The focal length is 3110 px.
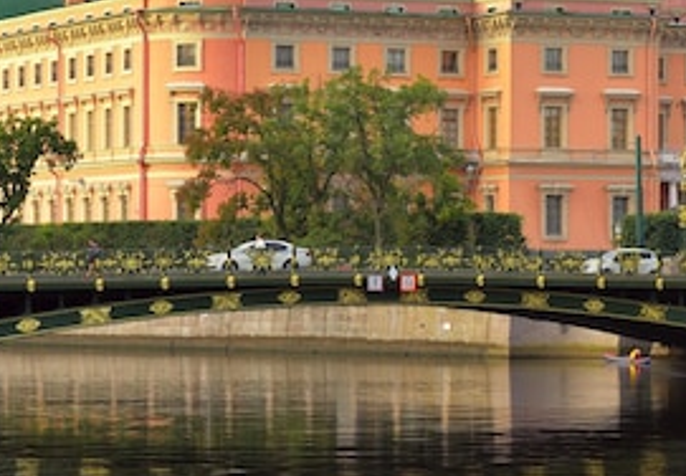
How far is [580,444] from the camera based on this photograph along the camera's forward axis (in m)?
72.4

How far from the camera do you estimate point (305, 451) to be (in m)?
70.3

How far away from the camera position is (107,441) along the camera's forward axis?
7370cm

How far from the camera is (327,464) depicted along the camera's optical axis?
219ft

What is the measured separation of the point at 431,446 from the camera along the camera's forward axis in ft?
236

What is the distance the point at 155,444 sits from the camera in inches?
2855

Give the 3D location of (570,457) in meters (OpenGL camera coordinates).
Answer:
(5.02, -4.82, -68.38)

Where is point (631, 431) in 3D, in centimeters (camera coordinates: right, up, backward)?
(713, -479, -7674)

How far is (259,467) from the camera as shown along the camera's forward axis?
65660 mm

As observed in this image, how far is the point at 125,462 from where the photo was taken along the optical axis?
221ft

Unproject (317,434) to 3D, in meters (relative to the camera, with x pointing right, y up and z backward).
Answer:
(-0.62, -4.81, -76.37)

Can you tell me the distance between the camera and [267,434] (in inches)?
2992
